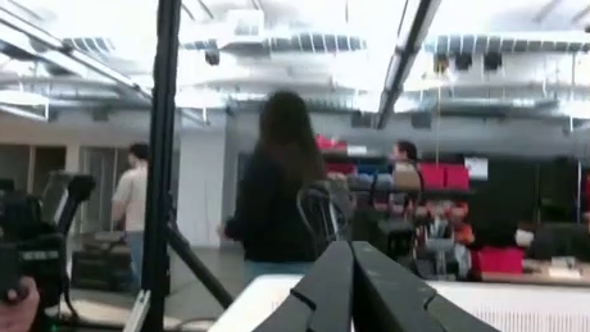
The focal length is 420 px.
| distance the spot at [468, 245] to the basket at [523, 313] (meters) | 1.90 |
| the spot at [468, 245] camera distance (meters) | 2.12 |
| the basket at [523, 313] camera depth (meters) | 0.37 |
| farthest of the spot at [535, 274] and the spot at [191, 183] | spot at [191, 183] |
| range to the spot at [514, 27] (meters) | 3.48 |
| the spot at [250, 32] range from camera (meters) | 3.74 |
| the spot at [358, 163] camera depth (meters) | 3.67 |
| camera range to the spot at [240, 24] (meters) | 3.75 |
